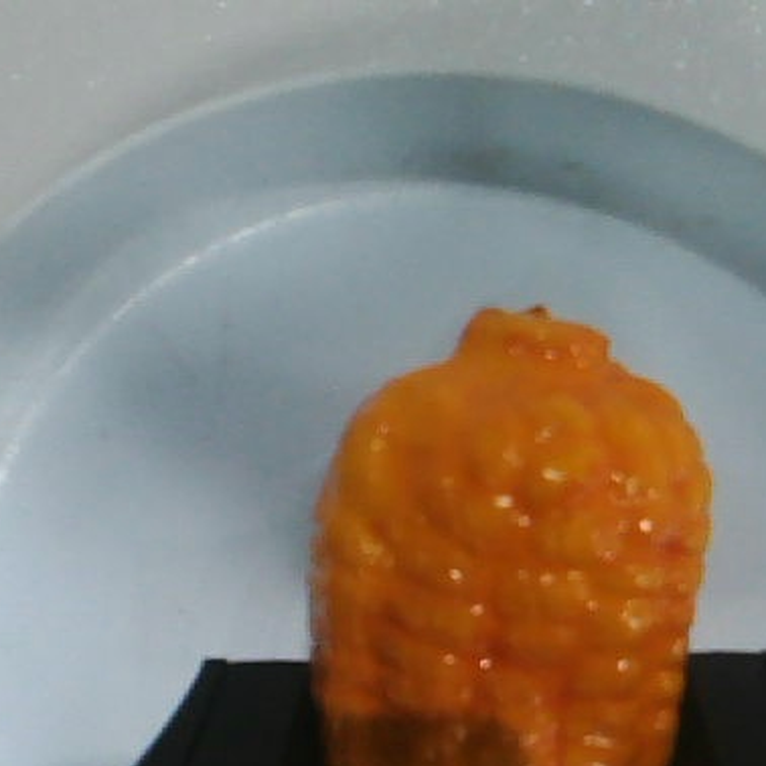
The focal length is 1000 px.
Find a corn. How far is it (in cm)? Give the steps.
Location: (515, 525)
Edges: (317, 640), (685, 640)
Size in the image = 685 - 317 = 368 px
Physical size ≈ 3.8 cm
Distance from the camera = focal length × physical size / size in the image = 1000 × 3.8 / 368 = 10.3 cm
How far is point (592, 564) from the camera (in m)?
0.095
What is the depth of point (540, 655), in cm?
9.7
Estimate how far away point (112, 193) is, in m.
0.146
